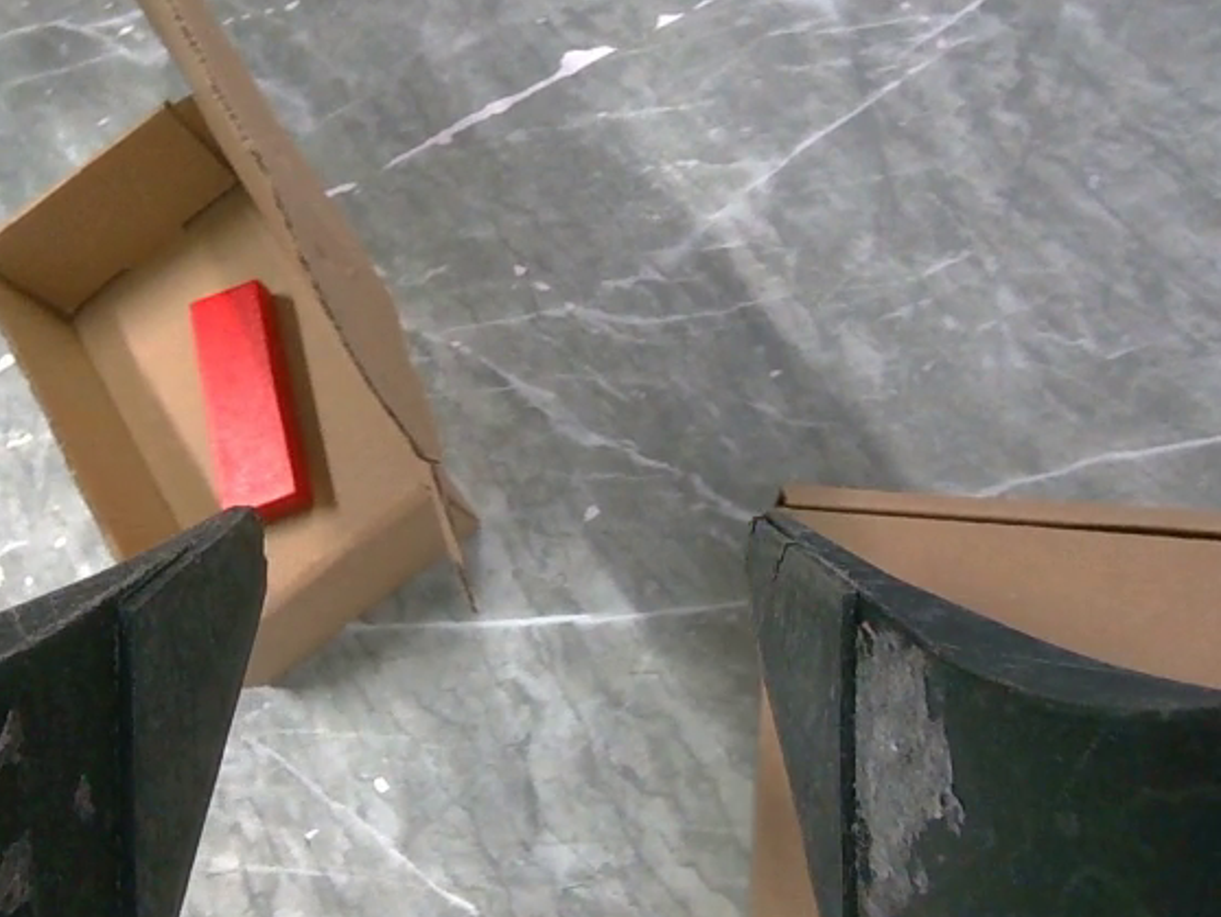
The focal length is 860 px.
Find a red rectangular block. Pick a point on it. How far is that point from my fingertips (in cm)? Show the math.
Where the fingertips would meet: at (519, 520), depth: about 14.9 cm
Red rectangular block: at (254, 440), depth: about 29.6 cm
Ahead = object depth - fingertip depth = 29.6 - 14.9 = 14.7 cm
Right of the fingertips: about -9.4 cm
Down from the fingertips: about -1.1 cm
Total distance = sqrt(ahead^2 + right^2 + down^2) = sqrt(14.7^2 + (-9.4)^2 + (-1.1)^2) = 17.5 cm
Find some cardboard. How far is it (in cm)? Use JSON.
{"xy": [202, 204], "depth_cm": 34.2}
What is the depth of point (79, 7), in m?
0.402
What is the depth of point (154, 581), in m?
0.109
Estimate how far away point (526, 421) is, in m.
0.296
